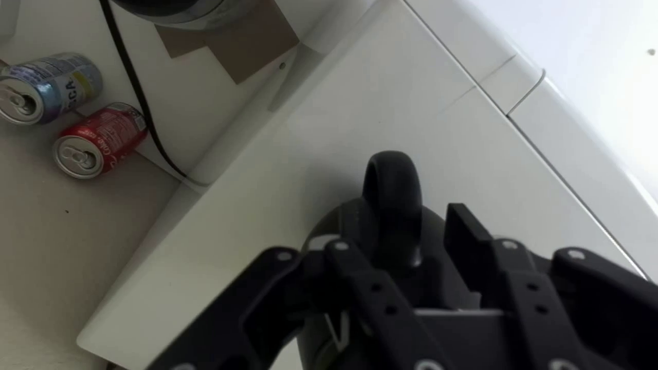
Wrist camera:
(1) For the red can located at (94, 143) to reach the silver-blue can located at (51, 84), which vertical direction in the image does it need to move?
Solution: Up.
(2) Does the width of the red can located at (94, 143) fall short of 110 mm? Reply YES or NO.
Solution: YES.
(3) hey, quick one: which side does the red can located at (94, 143) need to scoot toward to be centred horizontally in the picture?
Solution: Right.
